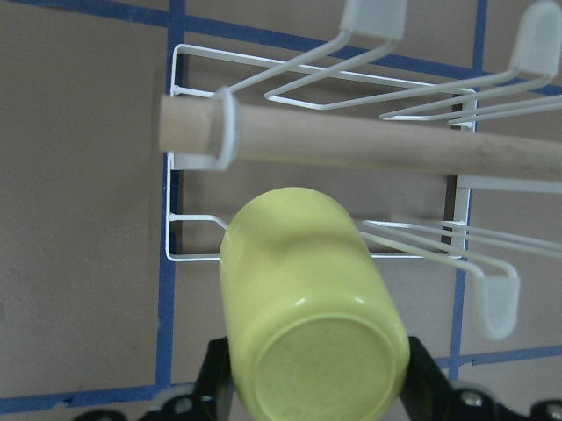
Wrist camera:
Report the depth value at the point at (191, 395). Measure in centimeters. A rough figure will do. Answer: 11cm
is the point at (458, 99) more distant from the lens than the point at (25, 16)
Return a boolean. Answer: True
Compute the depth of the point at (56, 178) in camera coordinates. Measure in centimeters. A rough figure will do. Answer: 24cm
